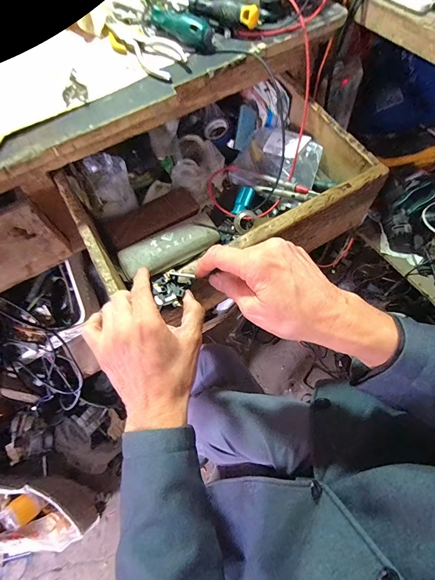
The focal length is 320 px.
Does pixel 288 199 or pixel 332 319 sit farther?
pixel 288 199

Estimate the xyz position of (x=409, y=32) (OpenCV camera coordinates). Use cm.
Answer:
(24.7, -33.2, 40.9)

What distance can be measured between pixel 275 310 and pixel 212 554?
8.48 inches

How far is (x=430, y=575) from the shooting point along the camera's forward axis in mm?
195

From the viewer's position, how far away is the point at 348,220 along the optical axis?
479mm

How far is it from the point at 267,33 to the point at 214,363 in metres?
0.511

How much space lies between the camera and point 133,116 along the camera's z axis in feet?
1.243

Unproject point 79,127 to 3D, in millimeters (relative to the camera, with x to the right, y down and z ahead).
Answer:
(-158, -187, 365)

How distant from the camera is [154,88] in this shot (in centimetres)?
38.9

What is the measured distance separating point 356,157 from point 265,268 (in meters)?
0.286

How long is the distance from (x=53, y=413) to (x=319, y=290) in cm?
96.2

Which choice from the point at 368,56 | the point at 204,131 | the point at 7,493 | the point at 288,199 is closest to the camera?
the point at 288,199

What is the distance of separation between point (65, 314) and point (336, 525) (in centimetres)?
79.8

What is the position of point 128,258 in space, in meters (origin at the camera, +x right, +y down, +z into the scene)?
(-0.127, -0.045, 0.453)

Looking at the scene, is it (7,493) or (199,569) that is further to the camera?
(7,493)

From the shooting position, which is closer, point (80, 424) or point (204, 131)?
point (204, 131)

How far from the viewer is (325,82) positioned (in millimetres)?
525

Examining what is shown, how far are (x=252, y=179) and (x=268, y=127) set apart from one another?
9.7cm

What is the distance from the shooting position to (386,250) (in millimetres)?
699

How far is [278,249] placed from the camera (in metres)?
0.282

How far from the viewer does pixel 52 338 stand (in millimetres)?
815

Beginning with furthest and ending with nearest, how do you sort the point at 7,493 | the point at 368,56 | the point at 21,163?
the point at 7,493 > the point at 368,56 > the point at 21,163

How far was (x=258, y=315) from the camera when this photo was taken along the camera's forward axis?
285 mm
